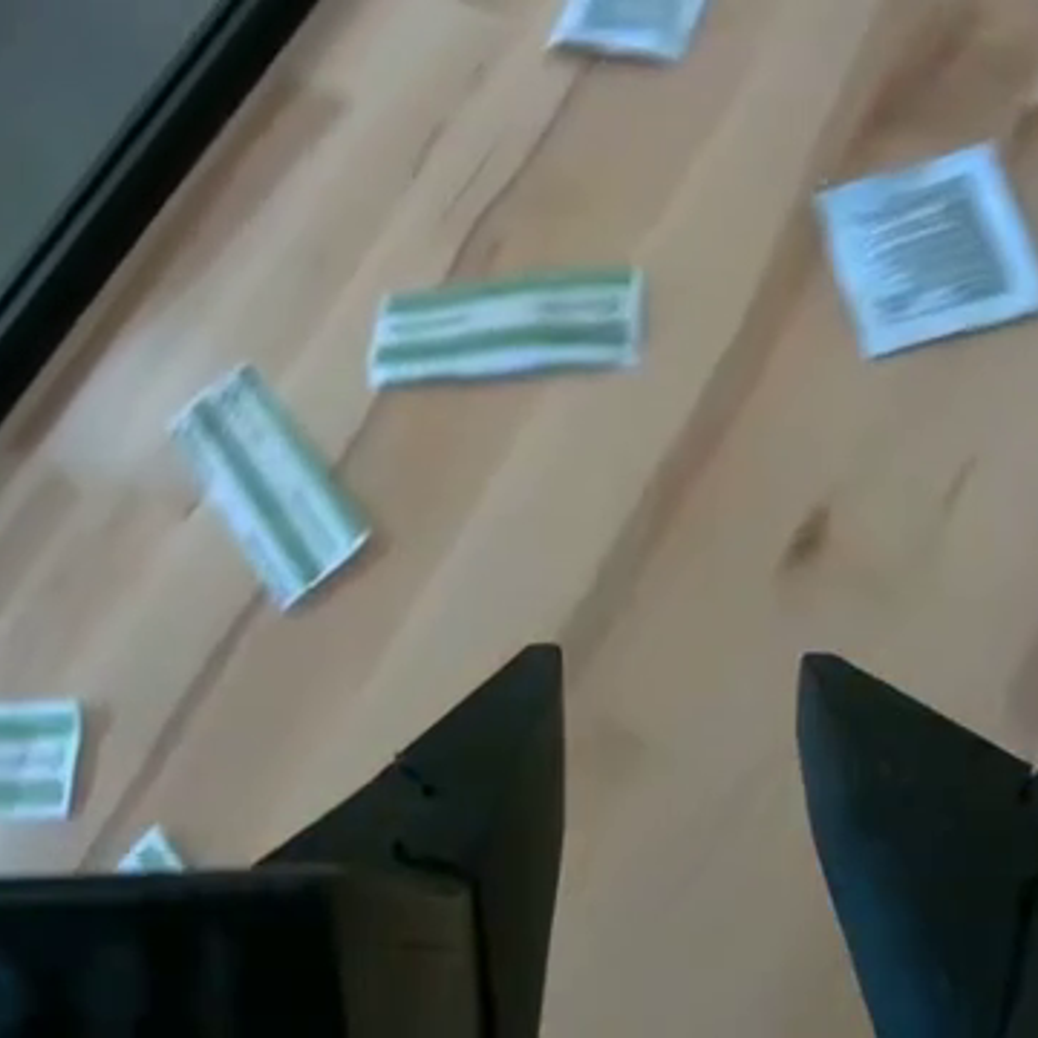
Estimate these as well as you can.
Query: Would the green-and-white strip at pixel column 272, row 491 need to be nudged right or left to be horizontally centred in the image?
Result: Right.
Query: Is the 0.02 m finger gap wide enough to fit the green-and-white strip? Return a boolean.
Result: False
